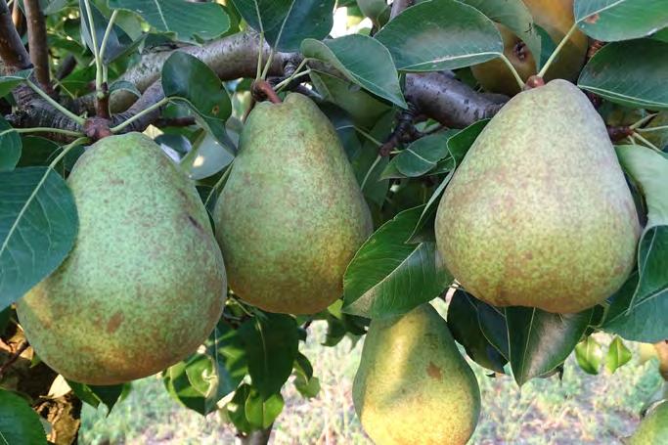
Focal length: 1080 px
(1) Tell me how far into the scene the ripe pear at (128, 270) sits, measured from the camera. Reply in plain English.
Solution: The distance between the lens and the ripe pear at (128, 270) is 0.425 m.
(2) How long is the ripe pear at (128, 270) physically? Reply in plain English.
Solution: The estimated length of the ripe pear at (128, 270) is 0.098 m.
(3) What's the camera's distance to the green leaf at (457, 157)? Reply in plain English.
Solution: The depth of the green leaf at (457, 157) is 0.462 m.
